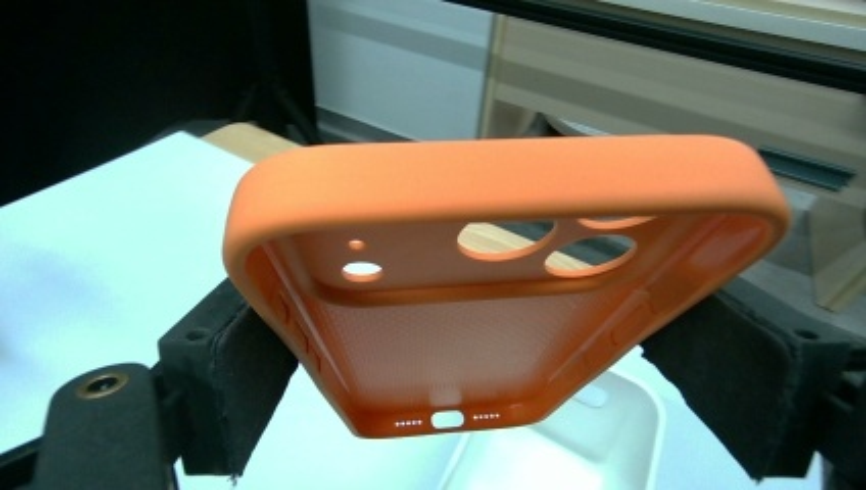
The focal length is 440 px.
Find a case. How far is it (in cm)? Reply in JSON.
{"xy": [491, 297], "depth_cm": 8.0}
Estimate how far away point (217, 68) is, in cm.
135.0
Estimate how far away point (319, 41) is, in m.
1.682
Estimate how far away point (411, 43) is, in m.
1.505
